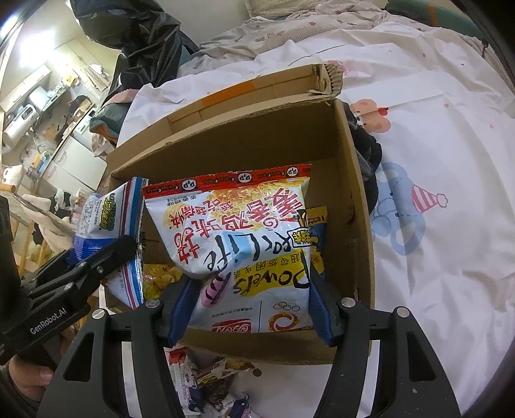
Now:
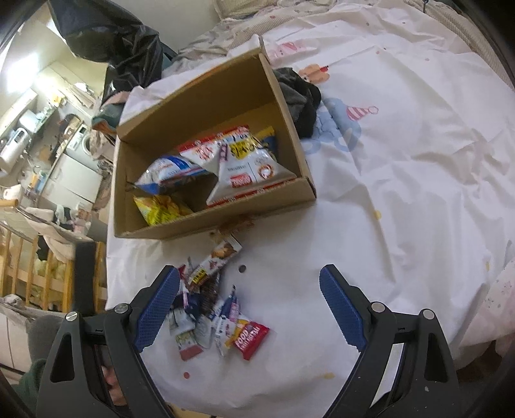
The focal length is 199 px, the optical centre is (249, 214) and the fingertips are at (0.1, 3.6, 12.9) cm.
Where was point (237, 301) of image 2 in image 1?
[249, 406]
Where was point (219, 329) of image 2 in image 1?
out of view
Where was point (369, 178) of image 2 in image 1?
[419, 301]
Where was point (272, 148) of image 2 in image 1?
[321, 243]
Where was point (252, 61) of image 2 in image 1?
[321, 106]
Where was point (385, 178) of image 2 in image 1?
[433, 304]
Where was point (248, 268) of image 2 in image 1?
[263, 374]
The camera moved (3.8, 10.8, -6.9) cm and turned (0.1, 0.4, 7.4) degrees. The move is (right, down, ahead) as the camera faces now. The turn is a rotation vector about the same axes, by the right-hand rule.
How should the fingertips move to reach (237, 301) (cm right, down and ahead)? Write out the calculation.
In image 1: (249, 406)
Lens distortion: too large to triangulate
Estimated depth ≈ 20.4 cm
Right of the camera ≈ -1.4 cm
Down from the camera ≈ 9.7 cm
From the fingertips = (right, down, depth) - fingertips = (-1.4, 9.7, 20.4) - (0.1, 3.6, 12.9) = (-1.5, 6.1, 7.5) cm
Between the fingers? no
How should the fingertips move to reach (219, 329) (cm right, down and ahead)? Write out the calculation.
In image 1: out of view, so can't triangulate
Estimated depth ≈ 18.3 cm
Right of the camera ≈ -3.2 cm
Down from the camera ≈ 12.2 cm
From the fingertips = (right, down, depth) - fingertips = (-3.2, 12.2, 18.3) - (0.1, 3.6, 12.9) = (-3.3, 8.6, 5.4) cm
Between the fingers? no
